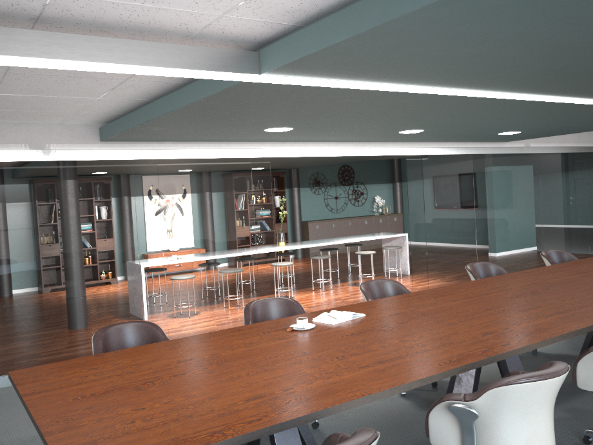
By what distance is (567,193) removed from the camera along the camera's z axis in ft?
30.3

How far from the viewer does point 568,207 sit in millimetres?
9277

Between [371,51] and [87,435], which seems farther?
[371,51]

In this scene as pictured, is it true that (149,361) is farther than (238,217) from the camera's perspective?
No

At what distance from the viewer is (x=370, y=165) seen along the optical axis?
14.6 m

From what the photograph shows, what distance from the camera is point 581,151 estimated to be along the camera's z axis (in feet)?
30.9

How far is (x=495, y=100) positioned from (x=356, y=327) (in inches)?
77.3

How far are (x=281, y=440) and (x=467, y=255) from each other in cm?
598

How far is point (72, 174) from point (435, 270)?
4.71 m

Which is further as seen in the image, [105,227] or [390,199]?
[390,199]

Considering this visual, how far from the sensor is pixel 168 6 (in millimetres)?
2130

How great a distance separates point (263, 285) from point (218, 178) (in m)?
1.25

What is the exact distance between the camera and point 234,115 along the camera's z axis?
3.93 m

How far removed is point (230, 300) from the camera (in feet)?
19.5

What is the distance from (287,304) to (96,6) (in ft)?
7.79

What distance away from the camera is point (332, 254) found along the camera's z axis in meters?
13.5

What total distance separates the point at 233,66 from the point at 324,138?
137 inches

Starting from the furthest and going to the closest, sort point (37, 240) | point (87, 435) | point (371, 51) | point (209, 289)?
1. point (209, 289)
2. point (37, 240)
3. point (371, 51)
4. point (87, 435)

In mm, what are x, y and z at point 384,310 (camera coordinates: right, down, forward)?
(549, 549, 3583)

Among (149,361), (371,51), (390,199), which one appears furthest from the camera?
(390,199)

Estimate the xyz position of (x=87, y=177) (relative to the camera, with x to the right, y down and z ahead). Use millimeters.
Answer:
(-1880, -410, 5135)

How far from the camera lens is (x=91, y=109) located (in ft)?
14.1

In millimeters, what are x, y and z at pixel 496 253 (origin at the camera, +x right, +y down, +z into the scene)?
(2892, 451, 8287)
